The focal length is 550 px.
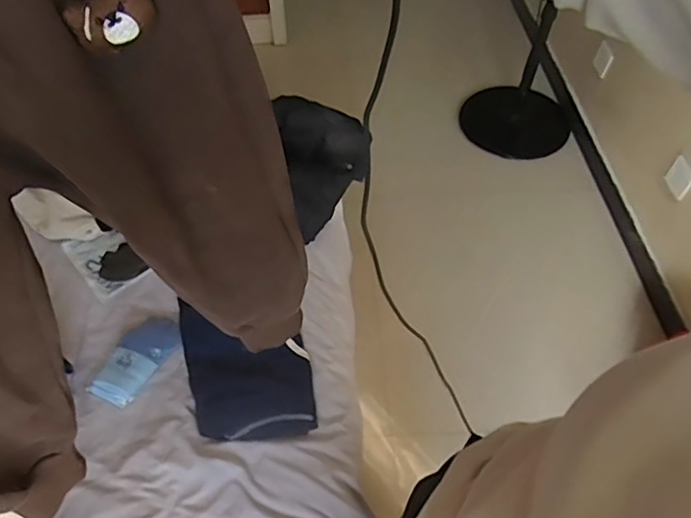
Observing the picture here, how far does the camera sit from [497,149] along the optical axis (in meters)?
2.111

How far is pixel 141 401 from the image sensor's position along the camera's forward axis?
0.883m

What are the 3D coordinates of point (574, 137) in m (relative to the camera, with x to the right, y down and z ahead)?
(0.848, -0.453, 2.110)

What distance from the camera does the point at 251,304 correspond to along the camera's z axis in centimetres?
46.8

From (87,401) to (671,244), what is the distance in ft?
4.940

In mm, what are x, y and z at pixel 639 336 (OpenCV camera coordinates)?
(940, 249, 1836)

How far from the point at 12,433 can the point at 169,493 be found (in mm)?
429

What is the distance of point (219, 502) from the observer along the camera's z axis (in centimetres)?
79.3

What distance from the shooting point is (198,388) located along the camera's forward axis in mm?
878

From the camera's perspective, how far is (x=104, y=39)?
27.0 centimetres

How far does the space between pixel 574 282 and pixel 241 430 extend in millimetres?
1418

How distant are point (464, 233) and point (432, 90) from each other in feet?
2.100

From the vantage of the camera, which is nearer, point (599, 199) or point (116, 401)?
point (116, 401)

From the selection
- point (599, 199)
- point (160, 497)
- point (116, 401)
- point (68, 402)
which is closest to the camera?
point (68, 402)

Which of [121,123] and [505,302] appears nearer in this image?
[121,123]

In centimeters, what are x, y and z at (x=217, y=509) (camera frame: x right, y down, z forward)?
(-18.5, 36.1, 78.9)

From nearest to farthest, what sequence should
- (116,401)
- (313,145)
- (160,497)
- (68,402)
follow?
(68,402), (160,497), (116,401), (313,145)

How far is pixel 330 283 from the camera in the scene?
3.508 ft

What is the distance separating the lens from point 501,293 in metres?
1.998

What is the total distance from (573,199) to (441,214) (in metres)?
0.442

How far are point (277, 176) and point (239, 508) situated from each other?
577 millimetres

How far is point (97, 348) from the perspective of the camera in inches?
37.37

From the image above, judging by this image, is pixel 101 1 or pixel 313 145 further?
pixel 313 145
